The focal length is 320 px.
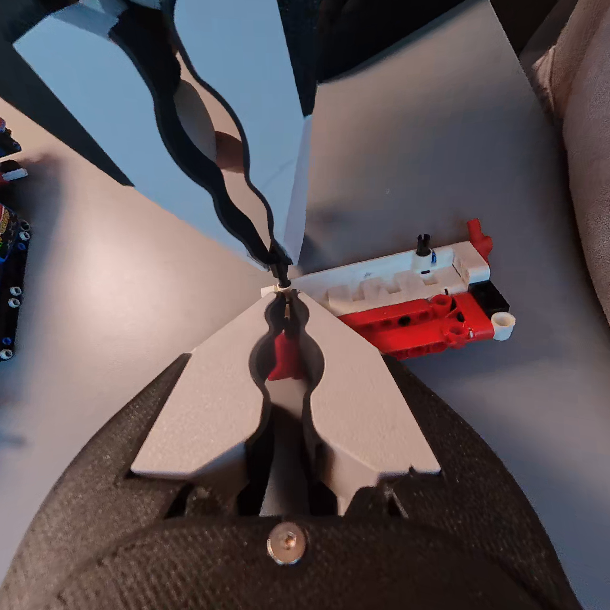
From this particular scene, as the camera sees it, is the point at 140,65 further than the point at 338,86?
No

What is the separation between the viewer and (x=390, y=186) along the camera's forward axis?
0.575 ft

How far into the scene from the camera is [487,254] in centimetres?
14.7

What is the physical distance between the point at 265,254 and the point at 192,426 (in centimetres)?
8.8

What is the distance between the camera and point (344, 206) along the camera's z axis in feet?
0.576

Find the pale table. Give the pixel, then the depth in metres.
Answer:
(423, 150), 0.180 metres

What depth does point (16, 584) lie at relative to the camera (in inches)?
1.73

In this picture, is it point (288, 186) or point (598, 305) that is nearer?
point (288, 186)

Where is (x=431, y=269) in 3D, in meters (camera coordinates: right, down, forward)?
(0.057, -0.016, 0.150)

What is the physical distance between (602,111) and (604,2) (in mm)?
48

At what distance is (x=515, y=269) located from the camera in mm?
149

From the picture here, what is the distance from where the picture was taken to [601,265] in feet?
0.421

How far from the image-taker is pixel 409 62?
0.669 feet

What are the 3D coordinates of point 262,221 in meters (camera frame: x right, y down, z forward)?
(-0.024, -0.046, 0.181)

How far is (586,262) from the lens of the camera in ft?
0.477

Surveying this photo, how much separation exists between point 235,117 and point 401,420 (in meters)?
0.095

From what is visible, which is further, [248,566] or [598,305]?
[598,305]

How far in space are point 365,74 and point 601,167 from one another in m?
0.139
